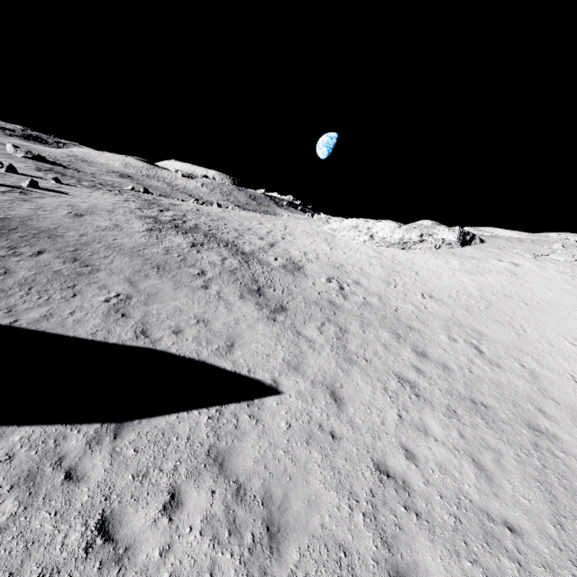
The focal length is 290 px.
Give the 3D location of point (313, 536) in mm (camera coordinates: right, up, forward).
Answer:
(468, -4685, 5441)

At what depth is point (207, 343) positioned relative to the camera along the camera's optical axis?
1023 centimetres

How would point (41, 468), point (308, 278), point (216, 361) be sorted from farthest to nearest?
point (308, 278) > point (216, 361) > point (41, 468)

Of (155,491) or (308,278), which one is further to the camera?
(308,278)

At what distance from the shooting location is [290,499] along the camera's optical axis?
5977 millimetres

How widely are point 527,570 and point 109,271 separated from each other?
16.0 m

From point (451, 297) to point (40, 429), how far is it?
19.6 metres

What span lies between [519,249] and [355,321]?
21.9 meters

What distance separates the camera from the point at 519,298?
17.8 metres

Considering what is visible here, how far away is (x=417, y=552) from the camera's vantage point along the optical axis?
5594 millimetres

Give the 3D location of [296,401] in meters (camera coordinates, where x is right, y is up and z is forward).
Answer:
(0.23, -3.37, 8.59)

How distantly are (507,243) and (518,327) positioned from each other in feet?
55.4

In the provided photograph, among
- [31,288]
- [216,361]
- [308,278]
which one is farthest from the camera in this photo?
[308,278]

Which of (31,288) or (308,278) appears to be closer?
(31,288)

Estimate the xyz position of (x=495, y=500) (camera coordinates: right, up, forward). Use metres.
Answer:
(4.92, -5.05, 6.86)

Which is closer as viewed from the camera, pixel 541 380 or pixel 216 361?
pixel 216 361

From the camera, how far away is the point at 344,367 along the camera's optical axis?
10594 millimetres

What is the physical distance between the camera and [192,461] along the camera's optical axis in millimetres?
6273

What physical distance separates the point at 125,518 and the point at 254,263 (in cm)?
1498

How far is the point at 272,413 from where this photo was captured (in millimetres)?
8008

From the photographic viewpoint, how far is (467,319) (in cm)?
1555

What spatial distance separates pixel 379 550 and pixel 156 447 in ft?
16.2

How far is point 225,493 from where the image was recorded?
5805mm
